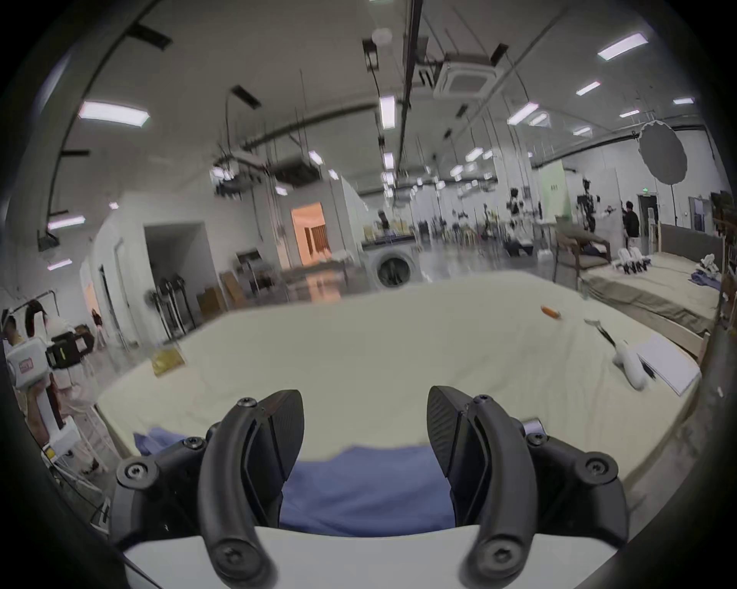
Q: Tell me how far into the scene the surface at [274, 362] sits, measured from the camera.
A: roughly 2.1 ft
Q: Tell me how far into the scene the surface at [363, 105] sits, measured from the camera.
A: roughly 12.1 ft
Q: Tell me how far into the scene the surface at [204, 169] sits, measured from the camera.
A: roughly 17.6 ft
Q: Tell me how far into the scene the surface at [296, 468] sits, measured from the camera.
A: roughly 0.9 ft
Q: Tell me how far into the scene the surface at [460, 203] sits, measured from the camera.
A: roughly 24.9 ft
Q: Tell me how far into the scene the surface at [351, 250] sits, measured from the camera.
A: roughly 24.0 ft
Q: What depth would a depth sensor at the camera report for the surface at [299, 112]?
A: roughly 16.4 ft
